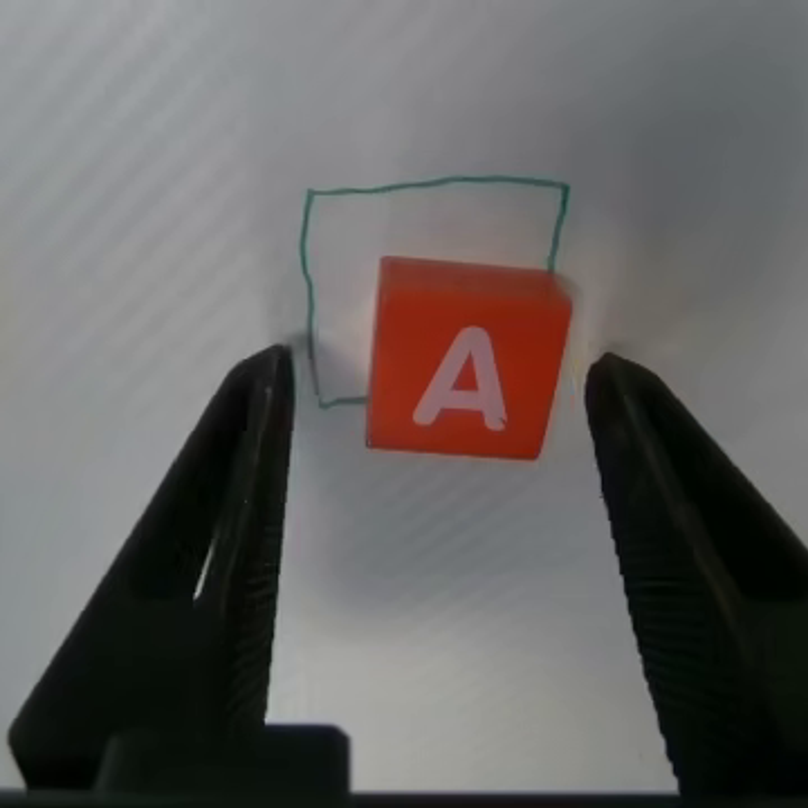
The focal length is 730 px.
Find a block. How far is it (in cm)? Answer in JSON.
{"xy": [467, 355], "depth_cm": 10.7}
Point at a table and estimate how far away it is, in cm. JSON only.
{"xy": [10, 559], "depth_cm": 14.8}
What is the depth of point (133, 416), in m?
0.132
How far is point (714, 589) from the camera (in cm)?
7.5
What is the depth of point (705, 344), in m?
0.125
